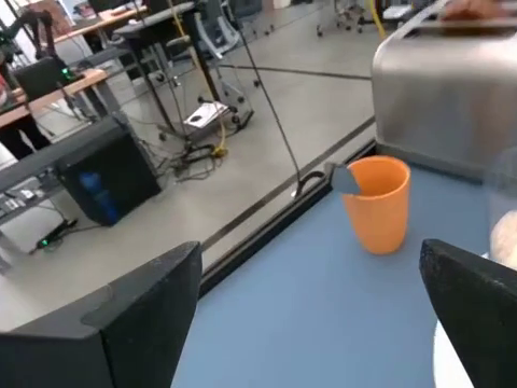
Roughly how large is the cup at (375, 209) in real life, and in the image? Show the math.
Real span ≈ 11.9 cm
Opposite edges: (373, 252), (378, 156)
Span in the image = √((378 − 373)² + (252 − 156)²) = 96 px
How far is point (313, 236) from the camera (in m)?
0.50
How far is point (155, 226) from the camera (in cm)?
222.4
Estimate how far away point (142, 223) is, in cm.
229.2
